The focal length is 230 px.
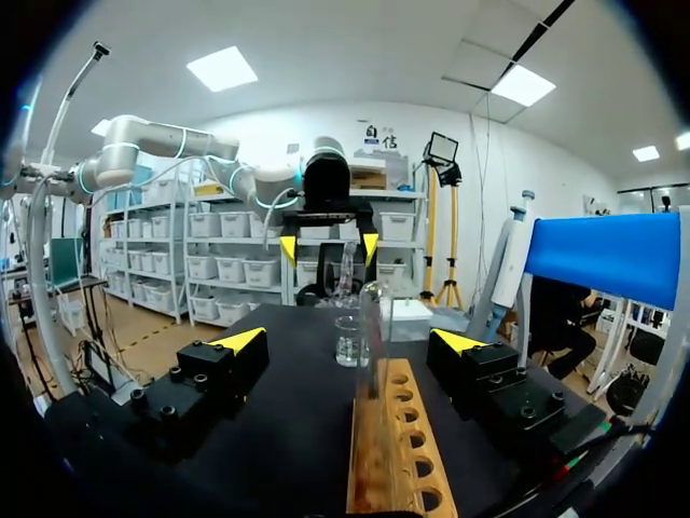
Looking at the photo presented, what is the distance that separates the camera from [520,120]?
195.3 centimetres

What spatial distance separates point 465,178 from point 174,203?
3.219m

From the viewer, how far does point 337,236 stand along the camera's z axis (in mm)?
1909

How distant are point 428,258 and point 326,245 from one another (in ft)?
2.638

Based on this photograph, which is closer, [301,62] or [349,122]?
[301,62]

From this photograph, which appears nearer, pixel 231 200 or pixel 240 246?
pixel 231 200

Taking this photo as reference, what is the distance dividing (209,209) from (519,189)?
3856 millimetres

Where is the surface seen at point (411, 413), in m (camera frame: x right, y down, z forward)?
(0.056, 0.146, 0.163)

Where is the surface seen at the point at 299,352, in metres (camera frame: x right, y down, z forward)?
(-0.102, 0.204, 0.427)

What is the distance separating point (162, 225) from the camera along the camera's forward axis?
190.9cm

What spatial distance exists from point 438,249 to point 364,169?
44.08 inches

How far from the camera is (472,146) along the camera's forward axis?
222.6cm

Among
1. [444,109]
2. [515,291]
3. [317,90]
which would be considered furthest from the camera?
[444,109]

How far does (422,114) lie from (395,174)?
87.8cm

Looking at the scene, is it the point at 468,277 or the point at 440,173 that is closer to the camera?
the point at 440,173

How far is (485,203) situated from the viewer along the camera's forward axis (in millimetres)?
2255

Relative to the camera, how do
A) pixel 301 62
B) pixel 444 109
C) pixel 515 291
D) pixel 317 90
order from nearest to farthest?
pixel 515 291 → pixel 301 62 → pixel 317 90 → pixel 444 109

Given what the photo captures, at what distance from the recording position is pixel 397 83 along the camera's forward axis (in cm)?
187.3

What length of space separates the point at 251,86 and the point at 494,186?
302.0 centimetres

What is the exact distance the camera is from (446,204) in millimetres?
2269

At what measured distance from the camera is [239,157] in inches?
92.47

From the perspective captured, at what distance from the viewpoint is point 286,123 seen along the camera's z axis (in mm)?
2310

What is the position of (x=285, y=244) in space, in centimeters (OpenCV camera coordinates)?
(-7.9, -1.0, 27.3)
